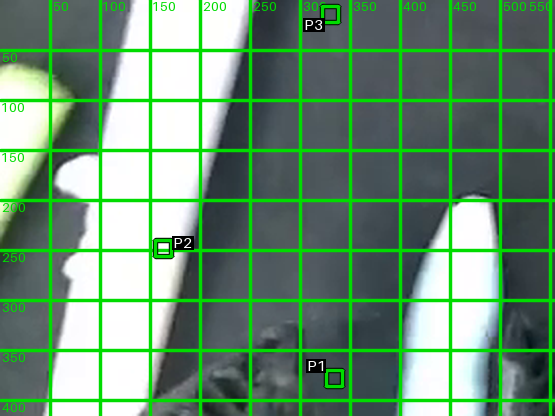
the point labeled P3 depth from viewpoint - 4.7 inches
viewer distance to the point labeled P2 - 5.1 inches
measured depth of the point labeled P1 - 5.3 inches
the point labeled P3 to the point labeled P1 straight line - 2.1 inches
